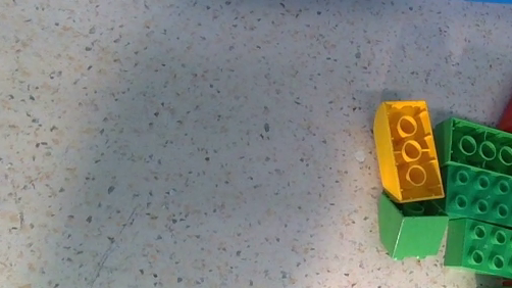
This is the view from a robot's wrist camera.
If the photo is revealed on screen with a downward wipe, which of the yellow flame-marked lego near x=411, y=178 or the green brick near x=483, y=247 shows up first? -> the yellow flame-marked lego
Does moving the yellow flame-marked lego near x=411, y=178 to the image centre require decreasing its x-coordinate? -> yes
